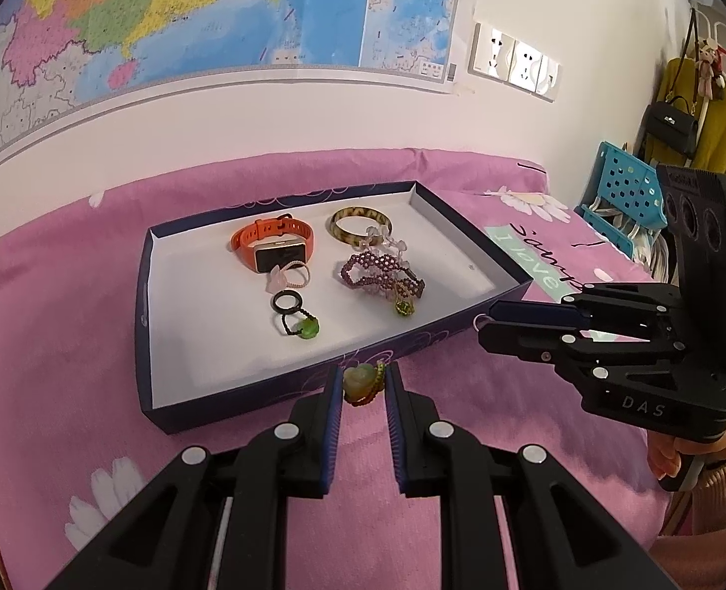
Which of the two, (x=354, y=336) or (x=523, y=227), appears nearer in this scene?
(x=354, y=336)

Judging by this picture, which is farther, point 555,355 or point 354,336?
point 354,336

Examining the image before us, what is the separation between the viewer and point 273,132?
0.32 meters

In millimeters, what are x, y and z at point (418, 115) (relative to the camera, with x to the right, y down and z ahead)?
(79, -256, 380)

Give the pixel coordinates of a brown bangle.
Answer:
[360,224]

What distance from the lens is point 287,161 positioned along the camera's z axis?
1.109 feet

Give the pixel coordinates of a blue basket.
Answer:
(619, 192)

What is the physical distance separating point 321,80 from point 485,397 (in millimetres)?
367

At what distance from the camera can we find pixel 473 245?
293mm

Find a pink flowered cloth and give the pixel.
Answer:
(50, 331)

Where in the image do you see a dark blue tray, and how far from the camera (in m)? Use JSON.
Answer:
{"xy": [146, 292], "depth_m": 0.188}

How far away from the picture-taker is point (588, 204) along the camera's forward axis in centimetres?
73.3

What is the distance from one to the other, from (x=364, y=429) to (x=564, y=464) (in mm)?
141

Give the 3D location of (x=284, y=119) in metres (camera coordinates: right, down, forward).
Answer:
(-0.093, -0.209, 0.314)

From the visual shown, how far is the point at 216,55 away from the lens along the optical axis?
0.731ft

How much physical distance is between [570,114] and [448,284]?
0.60m

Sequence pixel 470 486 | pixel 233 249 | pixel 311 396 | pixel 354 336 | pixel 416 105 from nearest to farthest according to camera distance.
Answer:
pixel 470 486 < pixel 311 396 < pixel 354 336 < pixel 233 249 < pixel 416 105

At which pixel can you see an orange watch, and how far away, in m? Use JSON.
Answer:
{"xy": [273, 244], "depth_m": 0.233}

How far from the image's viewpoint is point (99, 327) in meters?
0.18

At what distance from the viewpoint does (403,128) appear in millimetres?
388

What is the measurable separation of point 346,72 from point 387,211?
185 mm

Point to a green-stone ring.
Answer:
(304, 327)

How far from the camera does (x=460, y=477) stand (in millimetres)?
60
